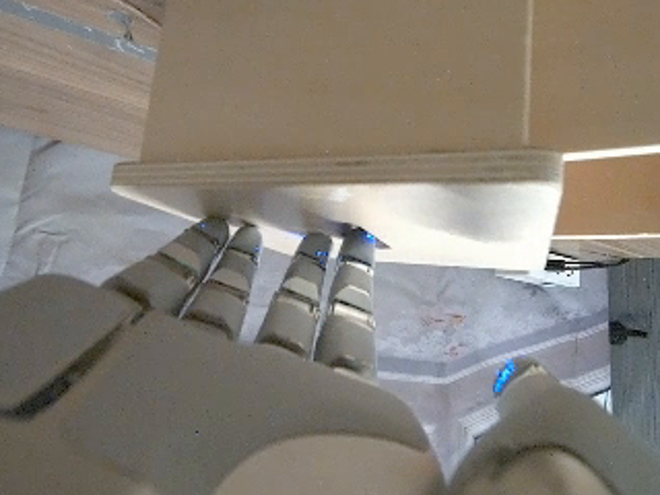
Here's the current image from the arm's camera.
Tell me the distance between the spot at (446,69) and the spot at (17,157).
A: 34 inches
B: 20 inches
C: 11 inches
B
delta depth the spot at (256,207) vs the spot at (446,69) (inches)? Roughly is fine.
1 inch
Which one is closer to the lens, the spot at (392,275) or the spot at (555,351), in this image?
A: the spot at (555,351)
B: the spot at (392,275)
B
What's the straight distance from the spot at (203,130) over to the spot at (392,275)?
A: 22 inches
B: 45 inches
A
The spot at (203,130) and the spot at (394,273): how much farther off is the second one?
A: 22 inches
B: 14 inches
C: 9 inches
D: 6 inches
A
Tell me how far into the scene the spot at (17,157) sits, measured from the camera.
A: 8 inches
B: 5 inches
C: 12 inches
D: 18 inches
D
